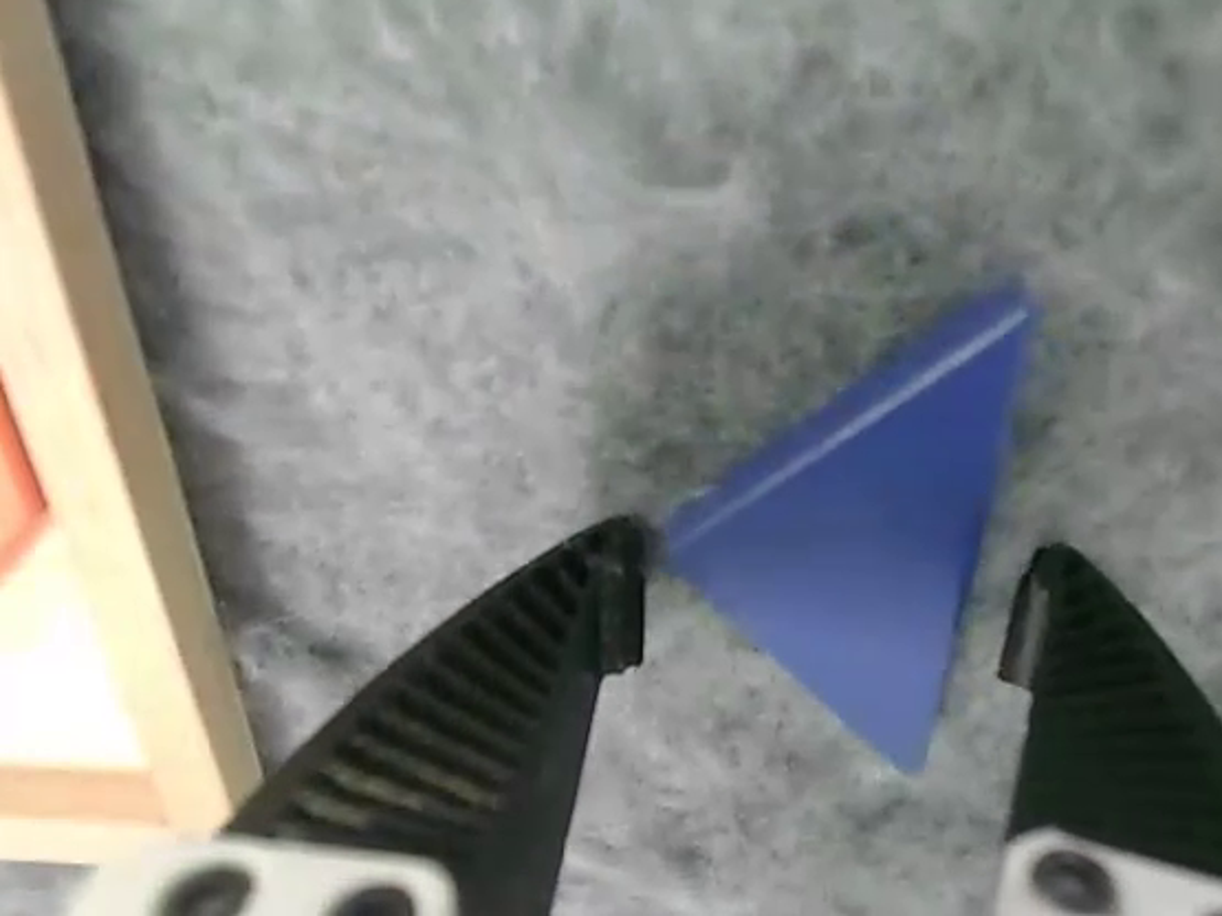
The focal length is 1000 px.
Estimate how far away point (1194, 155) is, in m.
0.090
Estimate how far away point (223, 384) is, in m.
0.108
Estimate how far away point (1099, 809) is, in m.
0.080
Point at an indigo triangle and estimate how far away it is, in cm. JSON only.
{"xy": [881, 498], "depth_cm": 11.1}
